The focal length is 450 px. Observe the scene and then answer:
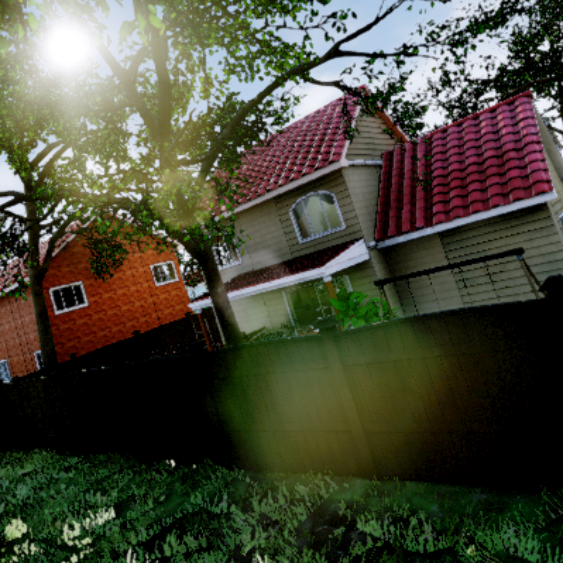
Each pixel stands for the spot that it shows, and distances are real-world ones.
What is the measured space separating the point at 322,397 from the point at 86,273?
20626mm

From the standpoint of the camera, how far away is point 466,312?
623 centimetres

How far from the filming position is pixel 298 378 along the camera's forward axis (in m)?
7.93

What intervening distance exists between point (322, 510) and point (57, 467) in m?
8.43

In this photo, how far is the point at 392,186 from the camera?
17406 millimetres

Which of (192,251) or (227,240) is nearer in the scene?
(227,240)

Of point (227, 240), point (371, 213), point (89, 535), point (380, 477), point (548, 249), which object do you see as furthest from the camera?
point (371, 213)

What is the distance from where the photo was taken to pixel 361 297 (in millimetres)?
13359

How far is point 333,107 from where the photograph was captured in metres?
18.9

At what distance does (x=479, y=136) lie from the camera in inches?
643

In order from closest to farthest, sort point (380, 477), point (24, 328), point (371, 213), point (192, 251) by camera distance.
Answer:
point (380, 477), point (192, 251), point (371, 213), point (24, 328)

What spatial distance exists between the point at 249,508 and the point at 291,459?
1213 mm

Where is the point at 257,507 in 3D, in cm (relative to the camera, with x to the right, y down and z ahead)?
(-44, 352, 752)

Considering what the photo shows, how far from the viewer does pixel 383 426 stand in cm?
723

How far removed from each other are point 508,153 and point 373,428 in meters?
11.4

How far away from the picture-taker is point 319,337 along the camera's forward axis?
751 cm

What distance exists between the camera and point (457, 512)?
6292 mm

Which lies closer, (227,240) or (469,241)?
(227,240)

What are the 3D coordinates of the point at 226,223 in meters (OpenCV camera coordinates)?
(-2.45, -2.55, 19.21)

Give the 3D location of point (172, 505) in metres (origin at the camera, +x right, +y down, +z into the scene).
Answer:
(-2.04, 4.06, 8.47)

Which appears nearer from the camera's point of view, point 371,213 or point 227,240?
point 227,240

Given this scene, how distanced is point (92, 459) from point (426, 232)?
12.2 m

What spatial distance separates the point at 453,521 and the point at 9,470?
1237 centimetres
